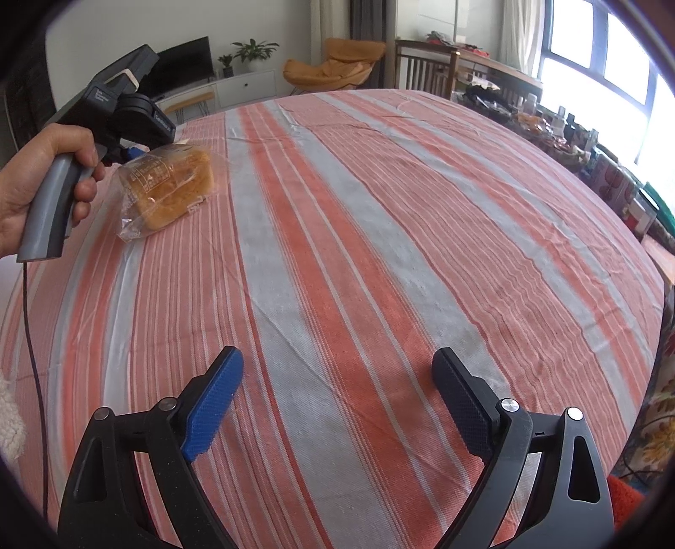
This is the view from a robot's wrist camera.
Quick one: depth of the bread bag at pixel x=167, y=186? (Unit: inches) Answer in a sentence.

The bread bag at pixel x=167, y=186 is at a depth of 6.7 in.

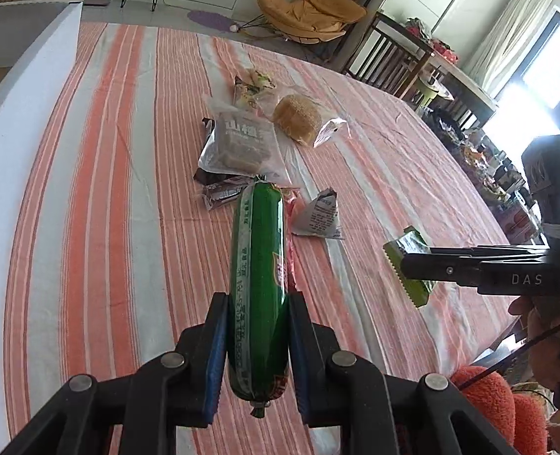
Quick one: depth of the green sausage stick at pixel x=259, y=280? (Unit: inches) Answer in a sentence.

The green sausage stick at pixel x=259, y=280 is at a depth of 4.6 in.

